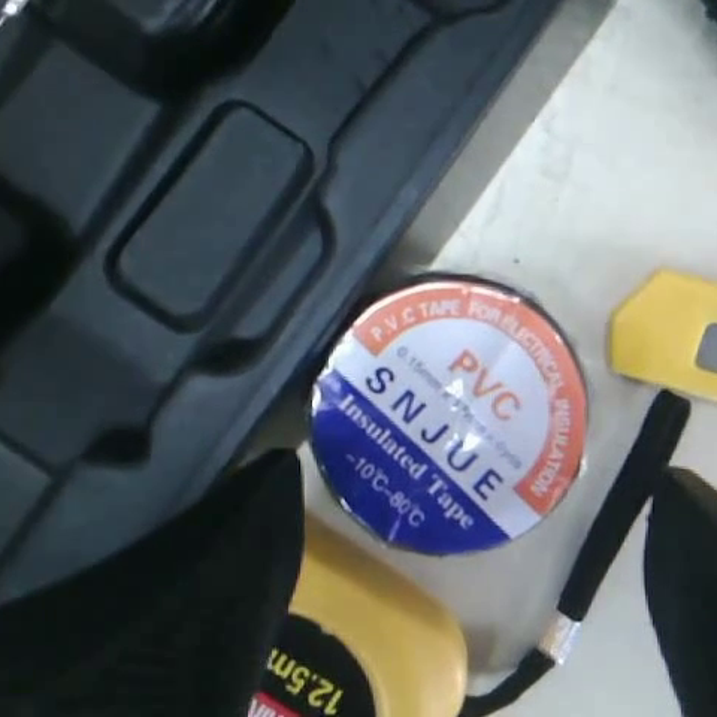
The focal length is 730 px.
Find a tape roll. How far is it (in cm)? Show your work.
Position in the image: (451, 411)
Opposite edges: (352, 516), (548, 320)
Size in pixels = √((548 − 352)² + (516 − 320)²) = 277 px
True size ≈ 5.0 cm
Depth = focal length × true size / size in pixels = 730 × 5.0 / 277 = 13.2 cm
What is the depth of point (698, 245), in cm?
15.0
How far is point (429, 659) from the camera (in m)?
0.133
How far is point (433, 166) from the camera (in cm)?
12.6
